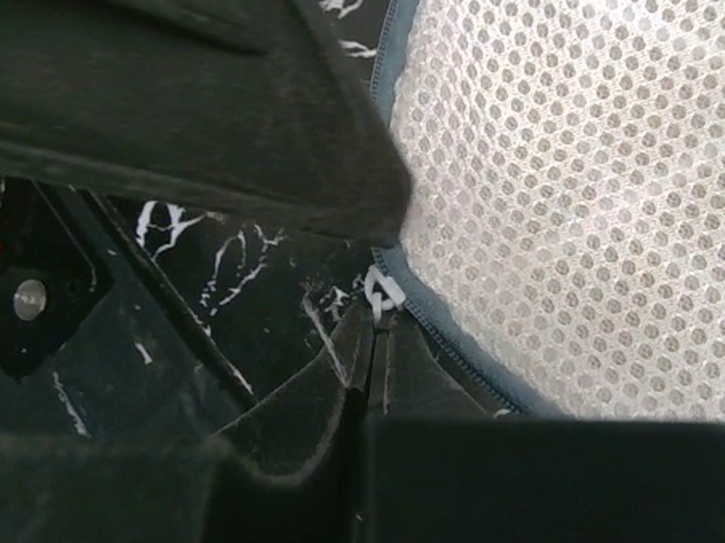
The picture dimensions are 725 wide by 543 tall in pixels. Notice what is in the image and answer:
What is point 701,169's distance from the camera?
0.388 feet

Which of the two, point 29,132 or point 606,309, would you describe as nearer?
point 29,132

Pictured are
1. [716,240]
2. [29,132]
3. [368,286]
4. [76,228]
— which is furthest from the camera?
[76,228]

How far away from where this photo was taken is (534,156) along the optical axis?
12.9cm

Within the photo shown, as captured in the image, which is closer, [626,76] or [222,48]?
[222,48]

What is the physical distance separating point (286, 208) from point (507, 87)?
0.056 m

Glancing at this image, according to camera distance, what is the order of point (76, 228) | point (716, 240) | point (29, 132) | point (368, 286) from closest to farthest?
1. point (29, 132)
2. point (716, 240)
3. point (368, 286)
4. point (76, 228)

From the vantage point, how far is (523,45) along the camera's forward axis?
0.438 feet

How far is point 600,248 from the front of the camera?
0.396 ft

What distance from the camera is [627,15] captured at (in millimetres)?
129

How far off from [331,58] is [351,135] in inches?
0.45

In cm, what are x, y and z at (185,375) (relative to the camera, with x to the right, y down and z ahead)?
(-7.5, 4.4, 30.9)

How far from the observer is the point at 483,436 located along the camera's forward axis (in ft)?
0.111

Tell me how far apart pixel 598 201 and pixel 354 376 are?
0.186 ft

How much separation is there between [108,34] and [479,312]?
0.244 ft

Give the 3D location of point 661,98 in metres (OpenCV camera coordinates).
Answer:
(0.056, -0.032, 0.124)

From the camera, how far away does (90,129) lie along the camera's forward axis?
0.090 m

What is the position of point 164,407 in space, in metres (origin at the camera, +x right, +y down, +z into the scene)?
(-0.085, 0.058, 0.311)

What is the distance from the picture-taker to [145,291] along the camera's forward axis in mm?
324

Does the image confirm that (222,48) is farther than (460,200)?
No

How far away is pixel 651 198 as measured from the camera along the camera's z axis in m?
0.120

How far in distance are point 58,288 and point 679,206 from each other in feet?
0.981

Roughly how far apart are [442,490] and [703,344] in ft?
0.312
